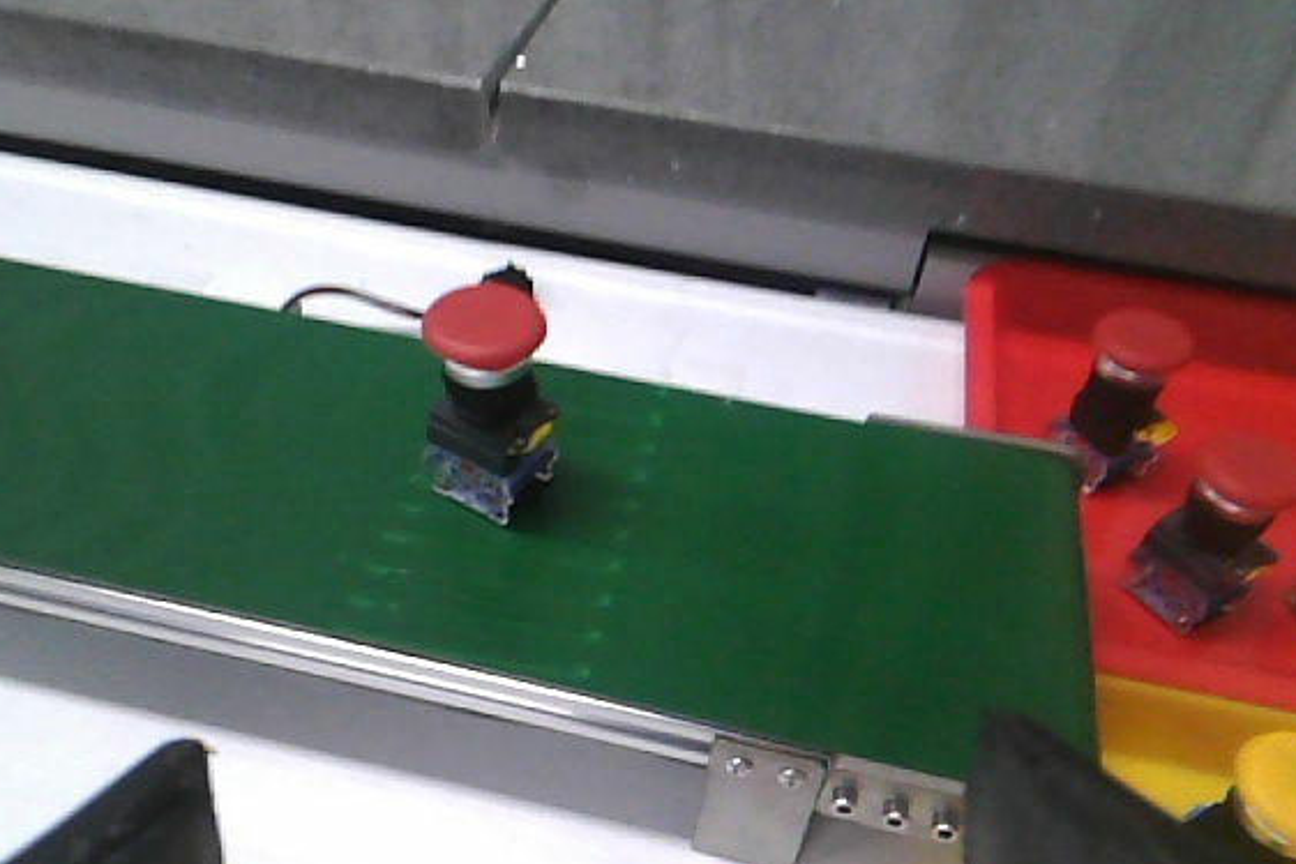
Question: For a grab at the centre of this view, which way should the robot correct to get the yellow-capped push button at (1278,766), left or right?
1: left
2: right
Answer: 2

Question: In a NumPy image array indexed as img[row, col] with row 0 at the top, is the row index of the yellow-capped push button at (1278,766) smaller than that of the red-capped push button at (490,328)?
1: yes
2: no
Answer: 2

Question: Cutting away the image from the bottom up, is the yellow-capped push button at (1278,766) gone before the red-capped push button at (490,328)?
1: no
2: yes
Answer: 2

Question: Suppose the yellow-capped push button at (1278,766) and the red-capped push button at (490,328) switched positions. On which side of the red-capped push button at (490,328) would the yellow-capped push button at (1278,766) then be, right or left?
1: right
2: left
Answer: 2

